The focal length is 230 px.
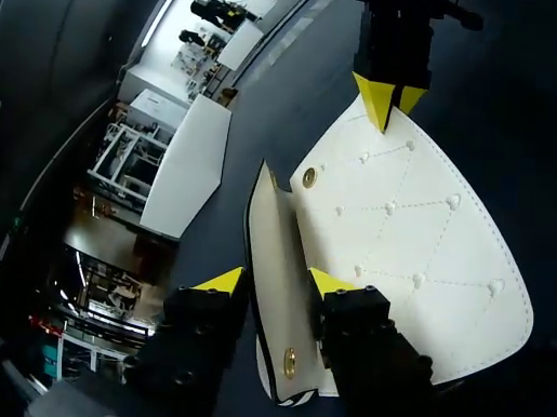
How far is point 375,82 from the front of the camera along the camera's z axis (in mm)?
119

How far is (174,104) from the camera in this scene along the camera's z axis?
14.695ft

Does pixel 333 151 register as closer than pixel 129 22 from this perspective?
Yes

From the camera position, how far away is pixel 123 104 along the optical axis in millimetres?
4057

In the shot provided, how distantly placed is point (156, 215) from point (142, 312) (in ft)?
13.179

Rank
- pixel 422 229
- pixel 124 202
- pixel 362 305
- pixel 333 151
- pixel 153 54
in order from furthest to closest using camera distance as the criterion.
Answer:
1. pixel 153 54
2. pixel 124 202
3. pixel 333 151
4. pixel 422 229
5. pixel 362 305

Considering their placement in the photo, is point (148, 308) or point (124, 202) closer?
point (124, 202)

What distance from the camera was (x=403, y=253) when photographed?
0.111m

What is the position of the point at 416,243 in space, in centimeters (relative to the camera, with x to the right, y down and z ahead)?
(7.4, 2.0, 10.7)

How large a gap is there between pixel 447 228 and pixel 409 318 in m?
0.049

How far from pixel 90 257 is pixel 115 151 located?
1.879 m

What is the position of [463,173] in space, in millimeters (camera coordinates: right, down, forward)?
(138, -23, 128)

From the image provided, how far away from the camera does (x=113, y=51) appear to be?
3114 mm

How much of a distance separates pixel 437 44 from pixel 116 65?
20.006 feet

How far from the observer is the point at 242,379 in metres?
0.231

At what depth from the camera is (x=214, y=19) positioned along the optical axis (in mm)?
3107

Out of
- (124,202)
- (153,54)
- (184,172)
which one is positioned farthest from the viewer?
(153,54)

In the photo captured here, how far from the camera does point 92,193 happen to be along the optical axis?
234.1cm

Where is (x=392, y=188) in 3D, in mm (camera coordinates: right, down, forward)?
(70, -11, 129)

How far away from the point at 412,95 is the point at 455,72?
0.094 m

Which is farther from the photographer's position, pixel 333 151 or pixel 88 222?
pixel 88 222

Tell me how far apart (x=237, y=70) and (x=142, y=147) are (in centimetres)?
326.6

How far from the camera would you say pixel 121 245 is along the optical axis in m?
3.340
